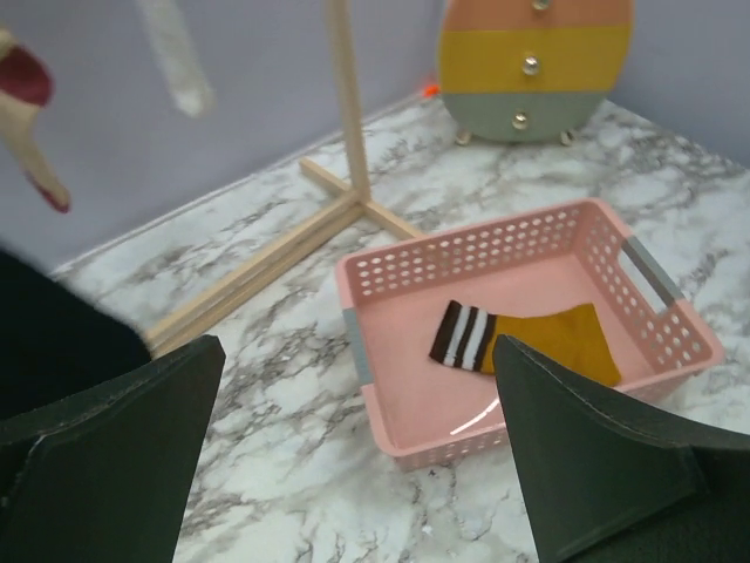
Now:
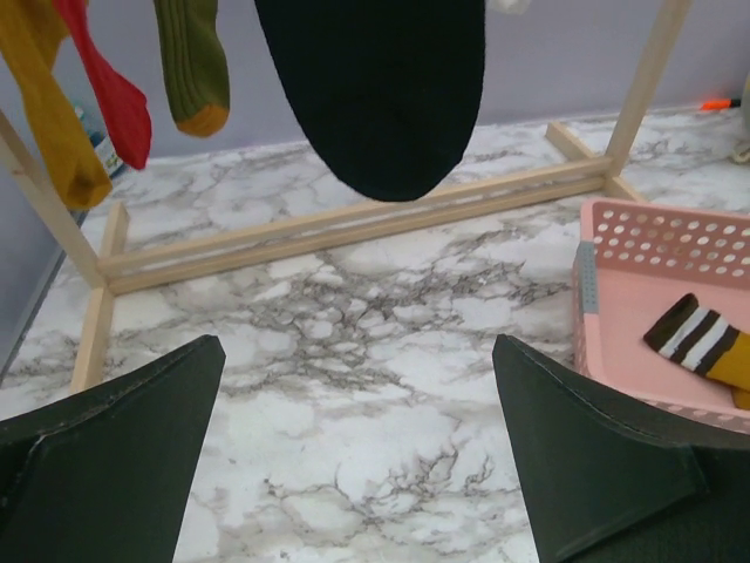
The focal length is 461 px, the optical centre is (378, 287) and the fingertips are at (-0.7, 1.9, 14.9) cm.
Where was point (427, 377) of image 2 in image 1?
[264, 482]
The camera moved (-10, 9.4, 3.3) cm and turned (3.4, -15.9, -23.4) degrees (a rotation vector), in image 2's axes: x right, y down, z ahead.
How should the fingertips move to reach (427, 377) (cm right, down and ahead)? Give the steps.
In image 1: (264, 482)
Lens distortion: small
Corrected for the turn = (264, 482) rotated by (-3.4, 15.9, 23.4) degrees = (319, 469)
Shift in x = 319 - 427 = -108 px
Pixels from centre = 319 - 378 = -59 px
Depth = (focal length × move right - pixels from centre × move ahead) / shift = (461 × (-10) - (-59) × 3.3) / (-108) = (-4610 - (-194.7)) / (-108) = -4415.3 / (-108) = 40.9 cm
Right of the camera = (x - centre x) × depth / focal length = (427 - 378) × 40.9 / 461 = 4.3 cm
Down from the camera = (y - centre y) × depth / focal length = (377 - 287) × 40.9 / 461 = 8.0 cm
Offset = (right, down, depth) - fingertips = (4.3, 8.0, 40.9) - (-0.7, 1.9, 14.9) = (5.0, 6.1, 26.0) cm
Would closing now pinch that exact spot? no
